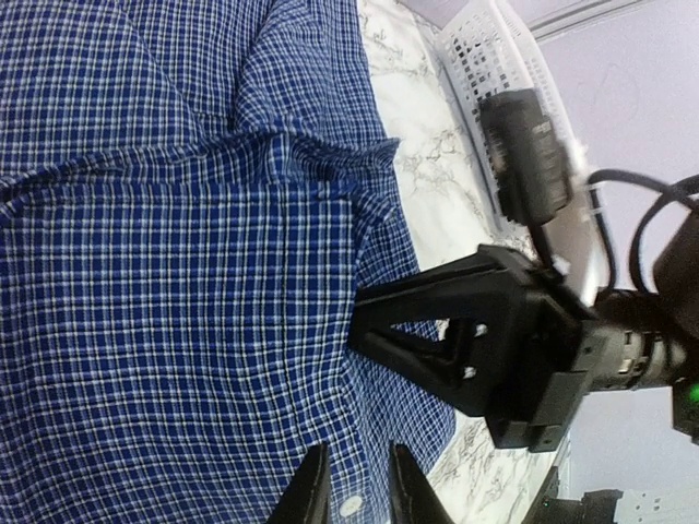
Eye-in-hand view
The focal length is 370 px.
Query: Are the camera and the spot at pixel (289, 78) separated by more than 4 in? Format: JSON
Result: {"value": true}
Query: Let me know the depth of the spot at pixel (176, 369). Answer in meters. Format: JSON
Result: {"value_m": 0.123}
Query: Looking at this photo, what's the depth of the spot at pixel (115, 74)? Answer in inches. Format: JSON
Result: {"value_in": 4.8}
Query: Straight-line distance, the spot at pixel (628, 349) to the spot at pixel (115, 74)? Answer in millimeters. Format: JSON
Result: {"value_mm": 261}
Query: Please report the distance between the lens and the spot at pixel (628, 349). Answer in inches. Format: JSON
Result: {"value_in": 5.3}
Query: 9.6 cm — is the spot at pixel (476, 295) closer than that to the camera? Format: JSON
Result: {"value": false}
